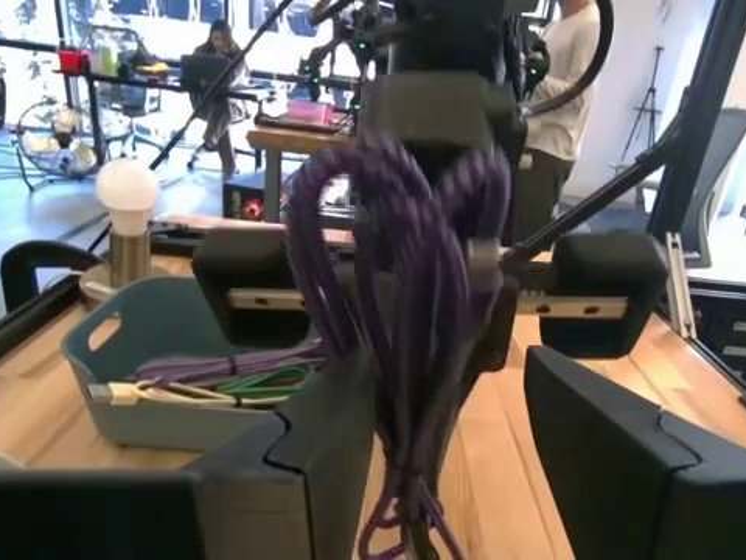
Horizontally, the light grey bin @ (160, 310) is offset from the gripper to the left.
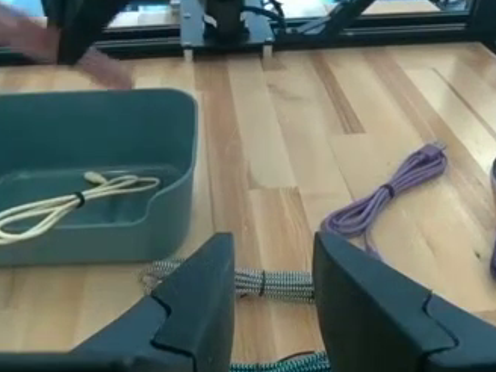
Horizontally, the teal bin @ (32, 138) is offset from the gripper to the left.
